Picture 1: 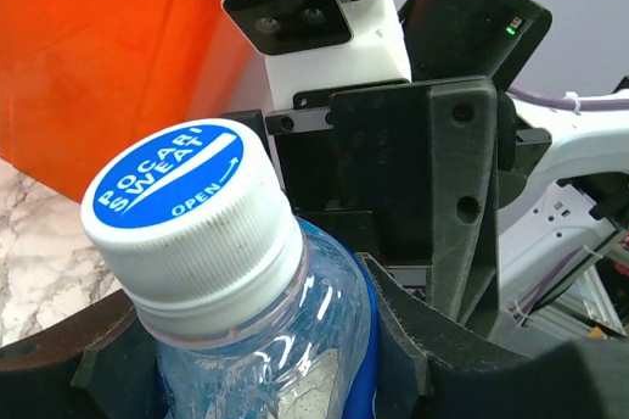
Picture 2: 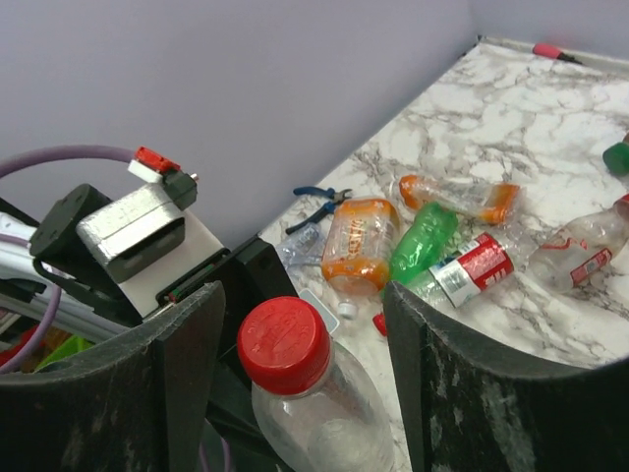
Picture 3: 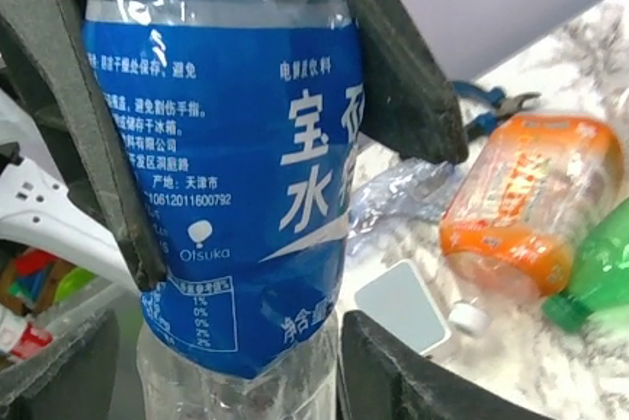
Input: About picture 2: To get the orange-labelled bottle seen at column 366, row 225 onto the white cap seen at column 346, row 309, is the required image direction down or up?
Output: Down.
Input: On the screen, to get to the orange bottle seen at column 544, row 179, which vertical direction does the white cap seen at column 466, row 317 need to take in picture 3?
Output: Up.
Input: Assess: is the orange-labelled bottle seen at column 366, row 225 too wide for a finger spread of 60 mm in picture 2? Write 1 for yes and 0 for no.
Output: 1
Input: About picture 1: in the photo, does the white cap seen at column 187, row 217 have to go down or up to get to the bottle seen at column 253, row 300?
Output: Down.
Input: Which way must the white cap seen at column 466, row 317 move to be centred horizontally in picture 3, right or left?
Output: Left.
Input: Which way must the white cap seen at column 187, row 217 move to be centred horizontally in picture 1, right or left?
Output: Right.
